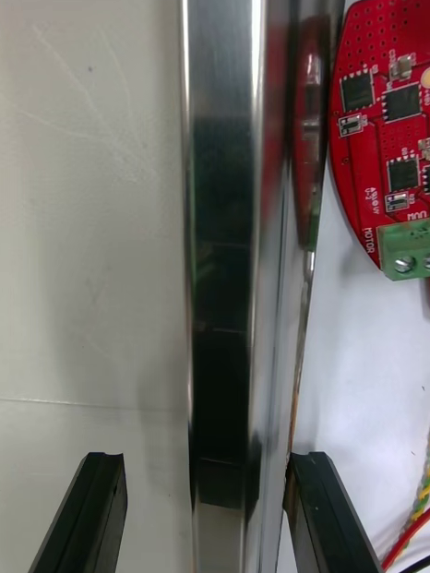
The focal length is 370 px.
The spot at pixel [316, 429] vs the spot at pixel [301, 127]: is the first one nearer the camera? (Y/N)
N.
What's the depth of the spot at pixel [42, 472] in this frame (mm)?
The camera is 122 mm from the spot at pixel [42, 472].
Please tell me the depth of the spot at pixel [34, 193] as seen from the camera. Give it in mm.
Depth: 88 mm.
